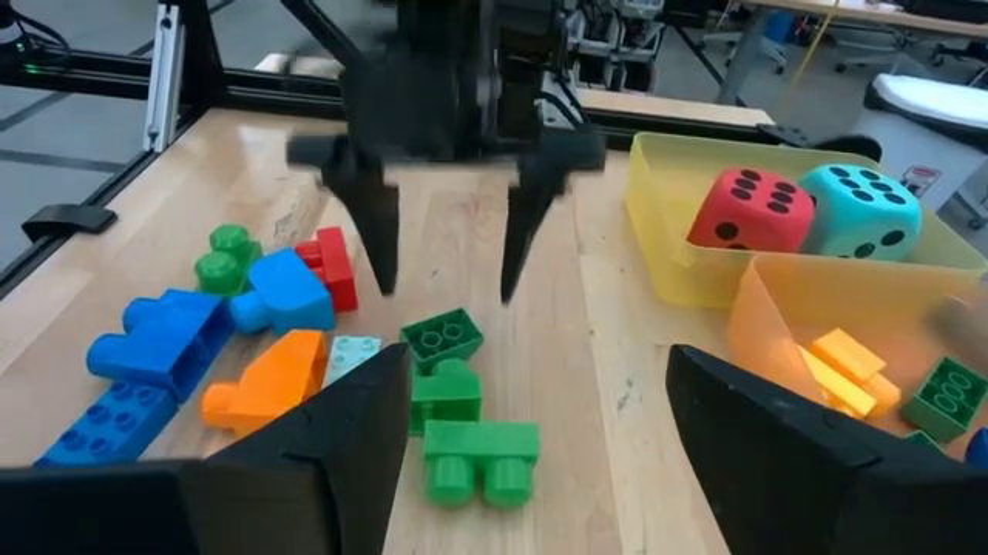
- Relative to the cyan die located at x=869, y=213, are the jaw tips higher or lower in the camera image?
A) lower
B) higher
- A)
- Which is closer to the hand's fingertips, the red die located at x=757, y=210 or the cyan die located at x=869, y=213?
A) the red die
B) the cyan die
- A)
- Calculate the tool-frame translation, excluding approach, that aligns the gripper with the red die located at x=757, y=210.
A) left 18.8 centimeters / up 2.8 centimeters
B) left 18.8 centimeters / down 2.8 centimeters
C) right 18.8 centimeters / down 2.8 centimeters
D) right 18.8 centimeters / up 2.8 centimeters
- C)
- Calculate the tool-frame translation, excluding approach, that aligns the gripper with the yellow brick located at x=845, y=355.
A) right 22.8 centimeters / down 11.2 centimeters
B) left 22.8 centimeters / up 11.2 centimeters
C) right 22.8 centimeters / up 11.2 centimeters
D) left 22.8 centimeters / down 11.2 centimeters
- A)
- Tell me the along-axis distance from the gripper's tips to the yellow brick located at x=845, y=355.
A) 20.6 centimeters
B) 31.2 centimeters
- A)
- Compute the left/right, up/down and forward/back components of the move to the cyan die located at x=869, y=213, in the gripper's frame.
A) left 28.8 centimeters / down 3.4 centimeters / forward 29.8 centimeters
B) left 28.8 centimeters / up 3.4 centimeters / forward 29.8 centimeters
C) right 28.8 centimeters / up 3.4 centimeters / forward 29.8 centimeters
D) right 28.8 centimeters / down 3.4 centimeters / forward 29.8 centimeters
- D)
